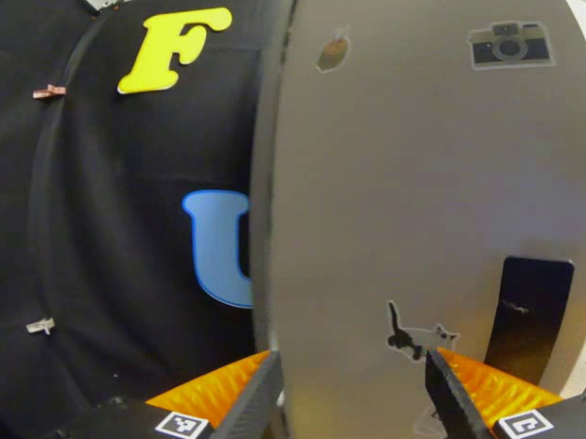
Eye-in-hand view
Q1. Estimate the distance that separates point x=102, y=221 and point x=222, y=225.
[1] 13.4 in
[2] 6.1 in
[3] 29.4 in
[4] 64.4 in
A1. [1] 13.4 in

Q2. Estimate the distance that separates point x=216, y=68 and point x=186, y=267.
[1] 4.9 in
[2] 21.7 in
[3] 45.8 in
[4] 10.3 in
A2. [2] 21.7 in

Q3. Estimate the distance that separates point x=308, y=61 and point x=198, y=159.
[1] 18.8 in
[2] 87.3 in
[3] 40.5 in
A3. [1] 18.8 in

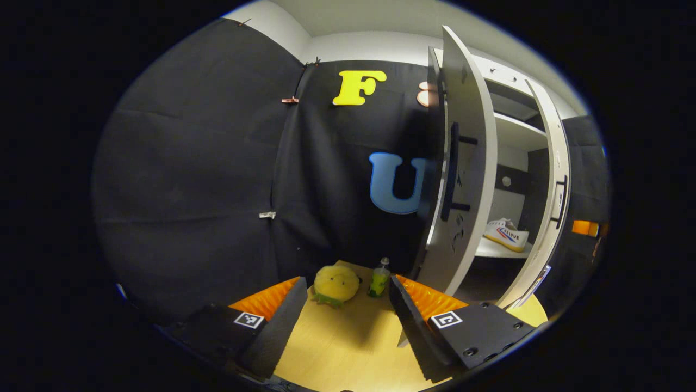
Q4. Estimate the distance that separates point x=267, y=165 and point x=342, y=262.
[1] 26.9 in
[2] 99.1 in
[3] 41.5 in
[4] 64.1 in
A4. [1] 26.9 in

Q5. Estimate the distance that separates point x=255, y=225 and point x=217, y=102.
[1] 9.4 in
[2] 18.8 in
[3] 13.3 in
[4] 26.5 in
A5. [4] 26.5 in

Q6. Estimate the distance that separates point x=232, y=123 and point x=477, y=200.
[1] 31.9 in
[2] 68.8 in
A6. [1] 31.9 in

